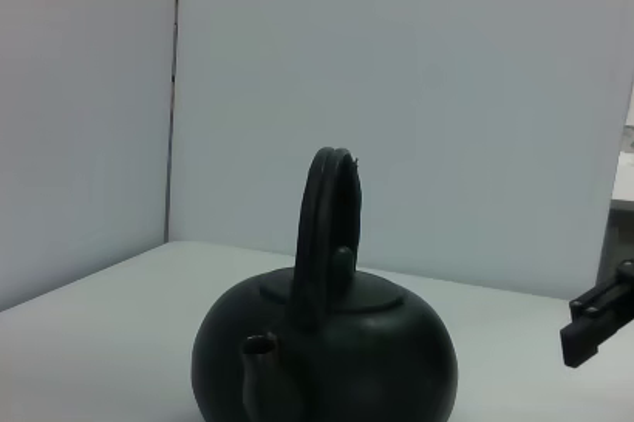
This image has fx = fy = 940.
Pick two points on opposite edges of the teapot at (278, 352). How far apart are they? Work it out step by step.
Actual size ≈ 11.7 cm
Edges: (195, 397), (403, 287)
Size in pixels = √((403 - 195)² + (397 - 287)²) = 235 px
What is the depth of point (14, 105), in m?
0.679
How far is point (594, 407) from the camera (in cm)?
58.0
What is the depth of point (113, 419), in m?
0.523
